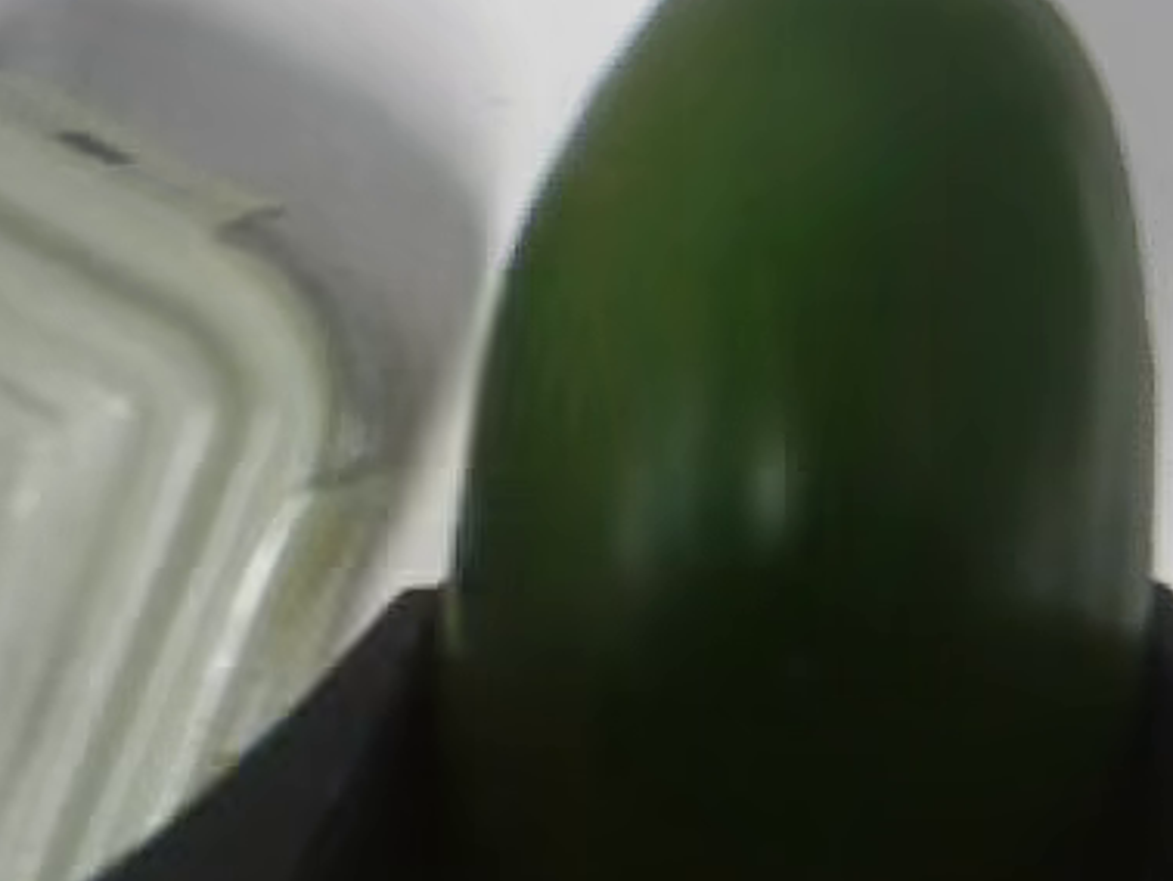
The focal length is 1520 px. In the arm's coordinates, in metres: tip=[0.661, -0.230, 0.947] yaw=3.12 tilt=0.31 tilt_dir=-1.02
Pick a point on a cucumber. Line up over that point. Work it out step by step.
Cucumber: pixel (799, 516)
Where the gripper would land: (777, 682)
Offset right in the picture ≈ 0.006 m
Offset up in the picture ≈ 0.022 m
Picture right, in the arm's axes = (cos(yaw), sin(yaw)) = (cos(3.12), sin(3.12)) = (-1.000, 0.022)
Picture up, in the arm's axes = (-sin(yaw), cos(yaw)) = (-0.022, -1.000)
Move = offset right × picture right + offset up × picture up = 0.006 × (-1.000, 0.022) + 0.022 × (-0.022, -1.000) = (-0.006, -0.022) m
Target = tip + move = (0.661, -0.230) + (-0.006, -0.022) = (0.655, -0.252) m
Length of the move = √((-0.006)² + (-0.022)²) = 0.023 m
Lined up already (within 0.02 m)? 0.023 ≥ 0.02, so no
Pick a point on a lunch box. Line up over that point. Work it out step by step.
Lunch box: pixel (26, 516)
Where the gripper would land: (777, 682)
Offset right in the picture ≈ -0.131 m
Offset up in the picture ≈ -0.018 m (measured parallel to the ground, though from here the point appears above the landing spot)
Picture right, in the arm's axes = (cos(yaw), sin(yaw)) = (cos(3.12), sin(3.12)) = (-1.000, 0.022)
Picture up, in the arm's axes = (-sin(yaw), cos(yaw)) = (-0.022, -1.000)
Move = offset right × picture right + offset up × picture up = -0.131 × (-1.000, 0.022) + (-0.018) × (-0.022, -1.000) = (0.131, 0.015) m
Target = tip + move = (0.661, -0.230) + (0.131, 0.015) = (0.792, -0.215) m
Length of the move = √(0.131² + 0.015²) = 0.132 m
Lined up already (within 0.02 m)? 0.132 ≥ 0.02, so no
